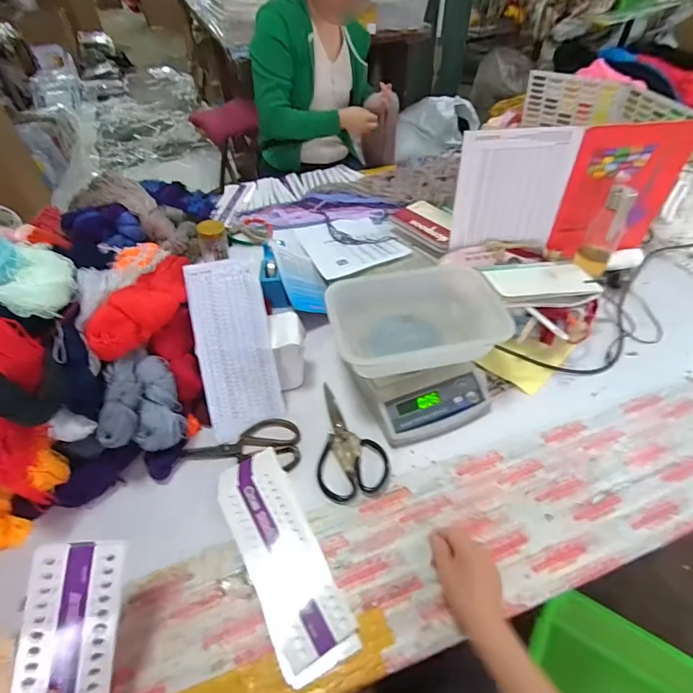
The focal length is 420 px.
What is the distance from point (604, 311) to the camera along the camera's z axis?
885 millimetres

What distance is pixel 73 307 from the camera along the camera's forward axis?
0.605 metres

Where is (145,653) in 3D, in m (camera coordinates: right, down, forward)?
(-0.241, 0.369, 0.502)

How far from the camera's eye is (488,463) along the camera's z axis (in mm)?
652

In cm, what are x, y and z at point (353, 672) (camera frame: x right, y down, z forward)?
(0.8, 37.0, 47.5)

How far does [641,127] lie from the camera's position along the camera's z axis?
77.7 centimetres

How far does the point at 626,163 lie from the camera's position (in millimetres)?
835

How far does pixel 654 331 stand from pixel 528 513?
20.58 inches

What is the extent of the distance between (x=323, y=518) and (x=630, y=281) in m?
0.862

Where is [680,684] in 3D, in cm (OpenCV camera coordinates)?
(71.8, 72.7, 90.0)

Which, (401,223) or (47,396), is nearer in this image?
(47,396)

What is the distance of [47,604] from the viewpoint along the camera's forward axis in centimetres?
43.3

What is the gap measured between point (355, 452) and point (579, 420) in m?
0.380

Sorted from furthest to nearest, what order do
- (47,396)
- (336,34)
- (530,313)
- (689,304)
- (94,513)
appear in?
(336,34) → (689,304) → (530,313) → (94,513) → (47,396)

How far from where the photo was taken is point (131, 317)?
2.069 ft

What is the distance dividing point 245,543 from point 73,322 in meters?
0.398

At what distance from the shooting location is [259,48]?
1.240 meters

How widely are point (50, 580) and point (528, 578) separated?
55.6cm

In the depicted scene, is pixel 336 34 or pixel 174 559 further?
pixel 336 34

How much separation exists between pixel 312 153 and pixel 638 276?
1.050 metres

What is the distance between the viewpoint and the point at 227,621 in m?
0.519

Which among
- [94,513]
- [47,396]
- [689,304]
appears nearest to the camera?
[47,396]

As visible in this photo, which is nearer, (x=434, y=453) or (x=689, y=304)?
(x=434, y=453)
